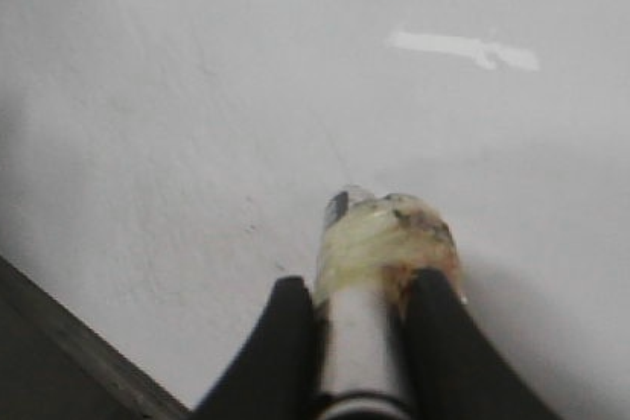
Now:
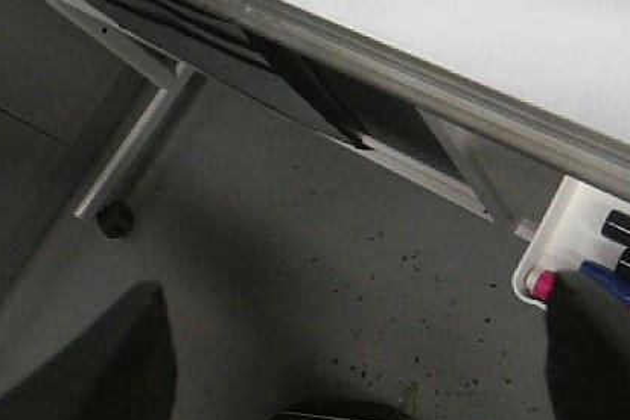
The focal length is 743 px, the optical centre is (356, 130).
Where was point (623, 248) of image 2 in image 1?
out of view
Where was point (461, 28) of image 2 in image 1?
out of view
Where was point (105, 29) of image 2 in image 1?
hidden
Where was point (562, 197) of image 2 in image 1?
out of view
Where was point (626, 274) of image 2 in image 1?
out of view
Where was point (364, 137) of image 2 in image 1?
out of view
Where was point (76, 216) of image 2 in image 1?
out of view
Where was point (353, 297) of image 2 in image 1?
out of view
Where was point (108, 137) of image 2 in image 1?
out of view
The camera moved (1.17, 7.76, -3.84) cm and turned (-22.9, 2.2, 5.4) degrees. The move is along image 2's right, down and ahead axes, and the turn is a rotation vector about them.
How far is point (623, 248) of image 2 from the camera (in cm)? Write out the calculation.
Same point in image 1: out of view, so can't triangulate
Depth by eye ≈ 38.7 cm
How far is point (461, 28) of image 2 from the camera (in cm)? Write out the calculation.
Same point in image 1: out of view, so can't triangulate
Depth by eye ≈ 27.3 cm
